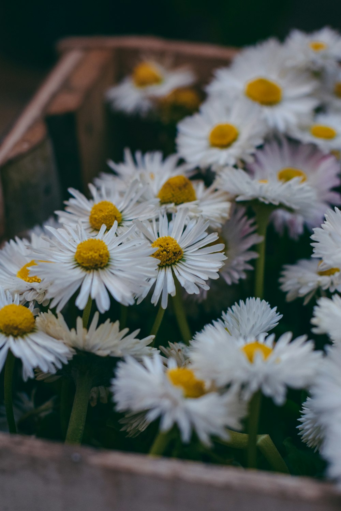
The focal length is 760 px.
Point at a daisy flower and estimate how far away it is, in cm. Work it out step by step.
Position in the image: (174, 399)
Opposite edges: (115, 377), (239, 424)
Span in the image = √((239 − 115)² + (424 − 377)²) = 133 px
True span ≈ 4.0 cm
Depth = focal length × true span ÷ span in the image = 760 × 4.0 ÷ 133 = 22.9 cm
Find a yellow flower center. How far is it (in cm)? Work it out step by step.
Position in the image: (177, 191)
Opposite edges: (157, 194), (193, 188)
Span in the image = √((193 − 157)² + (194 − 188)²) = 36 px
True span ≈ 1.5 cm
Depth = focal length × true span ÷ span in the image = 760 × 1.5 ÷ 36 = 31.7 cm
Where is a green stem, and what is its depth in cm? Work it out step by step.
Position in the image: (261, 247)
Opposite edges: (258, 297), (263, 205)
Span in the image = √((263 − 258)² + (297 − 205)²) = 92 px
True span ≈ 3.8 cm
Depth = focal length × true span ÷ span in the image = 760 × 3.8 ÷ 92 = 31.4 cm
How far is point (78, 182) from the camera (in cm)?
40.9
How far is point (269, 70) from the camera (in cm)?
40.0
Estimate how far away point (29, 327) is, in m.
0.260
